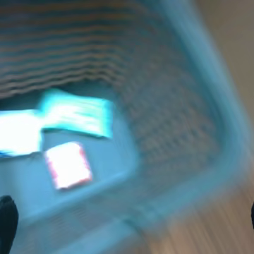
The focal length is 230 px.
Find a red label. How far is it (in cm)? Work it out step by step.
Location: (68, 164)
Endpoints: (61, 144), (75, 186)
Apparent size = √((75 - 61)² + (186 - 144)²) = 44 px
True size ≈ 8.1 cm
Depth = focal length · true size / apparent size = 230 · 8.1 / 44 = 42.3 cm
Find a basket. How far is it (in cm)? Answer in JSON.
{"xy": [192, 134], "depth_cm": 34.4}
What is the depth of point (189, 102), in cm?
34.0
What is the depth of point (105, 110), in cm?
47.3
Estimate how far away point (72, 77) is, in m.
0.419
